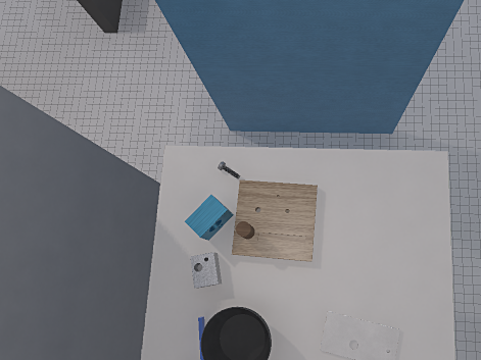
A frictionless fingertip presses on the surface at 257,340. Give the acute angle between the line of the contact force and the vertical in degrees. 0
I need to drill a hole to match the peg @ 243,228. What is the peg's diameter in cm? 3.4
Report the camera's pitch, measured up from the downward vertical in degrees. 16
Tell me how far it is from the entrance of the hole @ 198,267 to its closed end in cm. 3.1
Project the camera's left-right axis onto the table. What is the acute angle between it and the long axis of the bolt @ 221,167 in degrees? 35
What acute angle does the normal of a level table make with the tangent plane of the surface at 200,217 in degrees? 90
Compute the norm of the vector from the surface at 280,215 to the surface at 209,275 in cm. 21.5
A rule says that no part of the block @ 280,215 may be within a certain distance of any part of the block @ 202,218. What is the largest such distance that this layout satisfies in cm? 1.0
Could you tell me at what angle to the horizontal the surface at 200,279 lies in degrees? 0
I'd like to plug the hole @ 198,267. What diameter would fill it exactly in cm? 2.0
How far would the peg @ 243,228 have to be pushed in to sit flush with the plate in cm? 6.6
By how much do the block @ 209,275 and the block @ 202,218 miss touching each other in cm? 3.4
